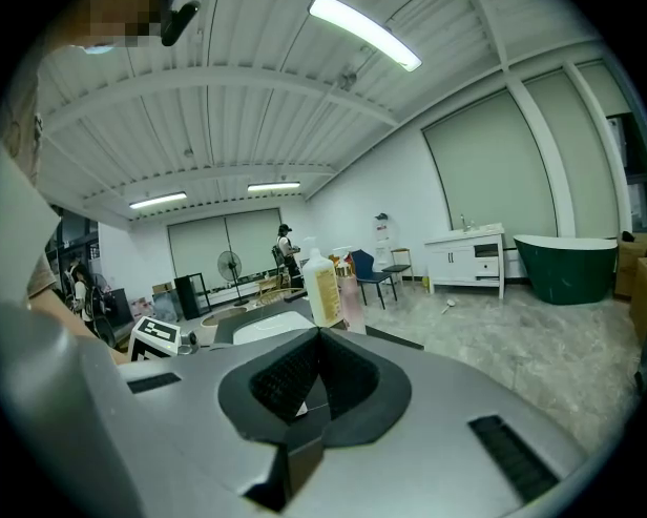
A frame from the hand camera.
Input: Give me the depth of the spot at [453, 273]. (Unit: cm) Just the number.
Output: 176.2
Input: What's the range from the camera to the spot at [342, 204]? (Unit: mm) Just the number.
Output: 3885
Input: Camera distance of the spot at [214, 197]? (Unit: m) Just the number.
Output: 3.546
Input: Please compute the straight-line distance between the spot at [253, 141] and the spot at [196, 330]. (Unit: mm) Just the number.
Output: 3586
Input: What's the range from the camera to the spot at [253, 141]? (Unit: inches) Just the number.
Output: 81.7
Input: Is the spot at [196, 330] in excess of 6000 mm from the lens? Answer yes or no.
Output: No.
